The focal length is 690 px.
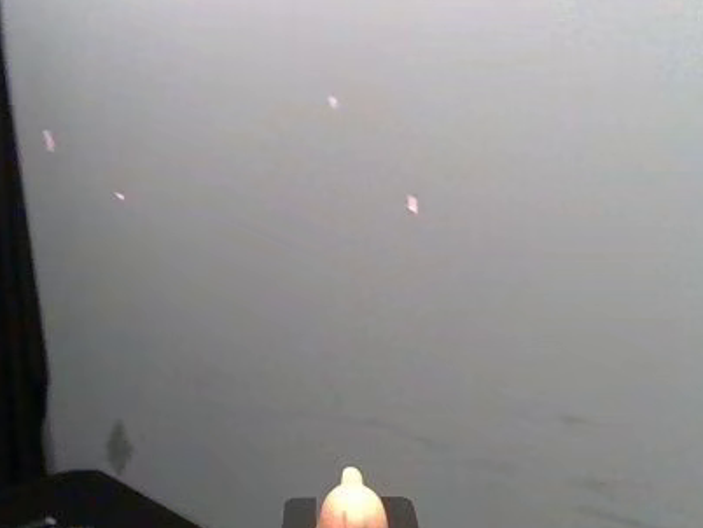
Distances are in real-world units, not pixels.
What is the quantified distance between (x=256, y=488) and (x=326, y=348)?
0.623 feet

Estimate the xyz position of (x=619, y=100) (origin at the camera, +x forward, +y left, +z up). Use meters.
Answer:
(0.416, -0.157, 0.095)

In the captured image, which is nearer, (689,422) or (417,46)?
(689,422)

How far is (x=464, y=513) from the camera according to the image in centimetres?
51.4

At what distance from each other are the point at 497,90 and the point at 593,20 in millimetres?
72

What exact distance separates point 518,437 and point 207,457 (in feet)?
1.264

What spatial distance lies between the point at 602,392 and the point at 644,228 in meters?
0.106

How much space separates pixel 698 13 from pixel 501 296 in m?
0.202

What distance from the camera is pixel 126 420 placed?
2.783 feet

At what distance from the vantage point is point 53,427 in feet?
3.317

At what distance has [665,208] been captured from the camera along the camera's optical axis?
40.3 cm

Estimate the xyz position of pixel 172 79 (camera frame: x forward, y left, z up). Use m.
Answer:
(0.714, 0.186, 0.191)

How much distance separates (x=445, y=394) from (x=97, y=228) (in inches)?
20.93

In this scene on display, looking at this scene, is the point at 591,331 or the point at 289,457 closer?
the point at 591,331

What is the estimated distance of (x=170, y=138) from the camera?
0.724 m

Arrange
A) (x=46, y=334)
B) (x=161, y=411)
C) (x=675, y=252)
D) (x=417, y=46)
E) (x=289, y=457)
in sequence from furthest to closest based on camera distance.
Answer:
(x=46, y=334)
(x=161, y=411)
(x=289, y=457)
(x=417, y=46)
(x=675, y=252)

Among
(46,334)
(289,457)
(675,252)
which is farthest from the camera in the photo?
(46,334)

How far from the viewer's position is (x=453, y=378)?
1.679 feet

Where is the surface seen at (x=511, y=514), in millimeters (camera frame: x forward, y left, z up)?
(488, -114, -180)

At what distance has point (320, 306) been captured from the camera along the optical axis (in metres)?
0.597

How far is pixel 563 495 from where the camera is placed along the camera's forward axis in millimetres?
460

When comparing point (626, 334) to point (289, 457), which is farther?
point (289, 457)

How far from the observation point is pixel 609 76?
1.374ft
